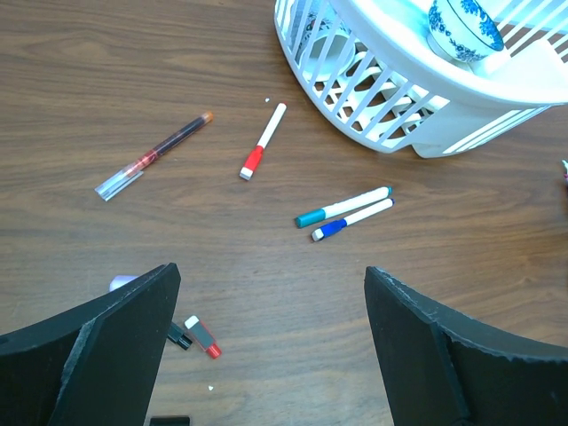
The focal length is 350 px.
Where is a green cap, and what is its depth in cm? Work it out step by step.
Pixel: (306, 219)
Endpoints: (296, 223), (325, 213)
Size in the image = √((325 − 296)² + (223 − 213)²) = 31 px
Actual size ≈ 3.3 cm
Depth = focal length × actual size ÷ size in the image = 350 × 3.3 ÷ 31 = 37.3 cm
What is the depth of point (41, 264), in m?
0.287
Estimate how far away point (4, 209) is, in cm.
29.3
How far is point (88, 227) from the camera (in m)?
0.307
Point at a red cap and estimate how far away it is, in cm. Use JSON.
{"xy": [214, 351], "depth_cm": 29.1}
